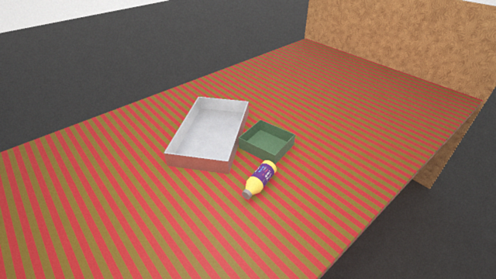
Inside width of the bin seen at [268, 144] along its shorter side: 0.14 meters
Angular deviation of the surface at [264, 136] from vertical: 89 degrees
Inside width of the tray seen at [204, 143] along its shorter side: 0.22 meters
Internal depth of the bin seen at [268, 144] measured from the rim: 0.05 meters
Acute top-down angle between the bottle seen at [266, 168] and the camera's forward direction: 33 degrees
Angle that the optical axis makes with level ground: 40 degrees
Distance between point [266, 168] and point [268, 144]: 0.19 meters
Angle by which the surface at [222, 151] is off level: 0 degrees
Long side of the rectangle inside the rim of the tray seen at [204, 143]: 0.36 meters
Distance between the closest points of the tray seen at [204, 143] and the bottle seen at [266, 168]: 0.08 meters
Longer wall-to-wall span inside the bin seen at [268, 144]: 0.16 meters
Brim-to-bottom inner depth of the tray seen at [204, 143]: 0.06 meters
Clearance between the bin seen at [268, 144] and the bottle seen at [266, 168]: 0.04 meters
